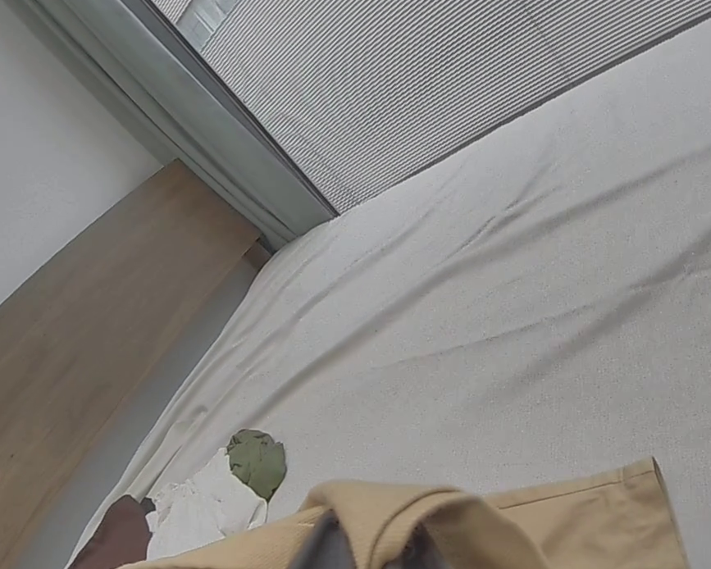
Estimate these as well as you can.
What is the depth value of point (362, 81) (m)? I'd estimate 1.099 m.
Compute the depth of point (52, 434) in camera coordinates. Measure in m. Point (52, 434) sits about 0.837 m away.
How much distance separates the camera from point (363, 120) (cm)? Close to 116.7 cm.
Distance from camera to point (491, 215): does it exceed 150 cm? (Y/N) N
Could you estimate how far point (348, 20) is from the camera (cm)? I'd estimate 100.8 cm.
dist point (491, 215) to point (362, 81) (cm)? Looks like 68.4 cm.
